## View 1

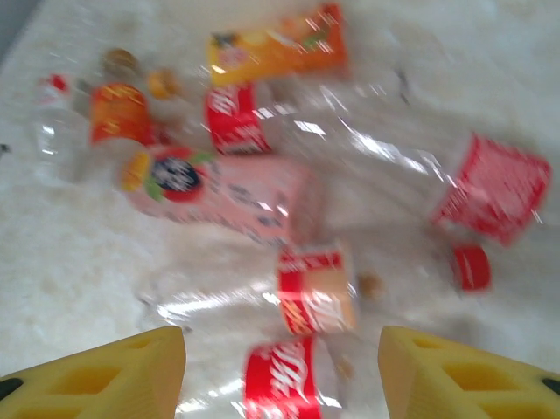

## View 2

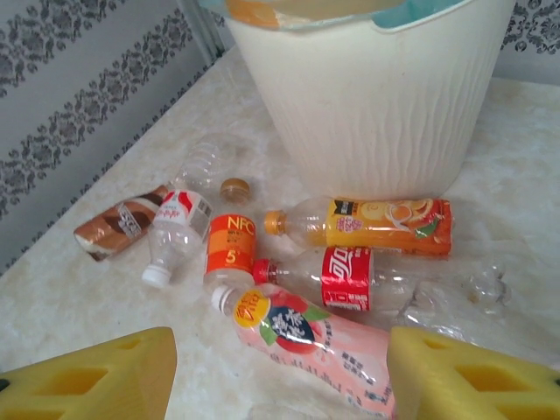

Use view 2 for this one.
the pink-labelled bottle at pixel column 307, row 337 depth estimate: 30 centimetres
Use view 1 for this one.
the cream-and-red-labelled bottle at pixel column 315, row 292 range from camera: 21 centimetres
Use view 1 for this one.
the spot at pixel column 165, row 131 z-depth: 33 centimetres
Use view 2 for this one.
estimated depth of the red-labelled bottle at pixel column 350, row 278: 33 centimetres
